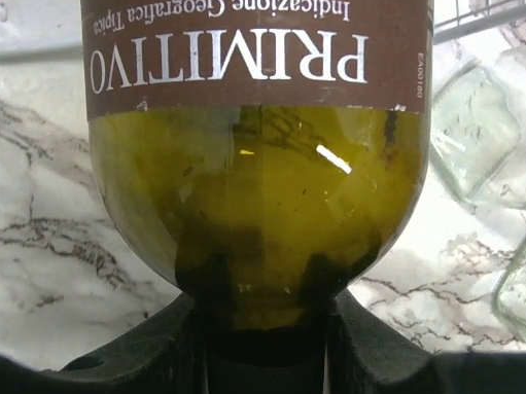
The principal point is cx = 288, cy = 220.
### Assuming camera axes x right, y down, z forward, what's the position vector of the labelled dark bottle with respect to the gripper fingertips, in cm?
(0.0, -4.3, -7.9)

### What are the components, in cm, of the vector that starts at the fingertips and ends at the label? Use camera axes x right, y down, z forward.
(-0.8, -4.7, -8.0)

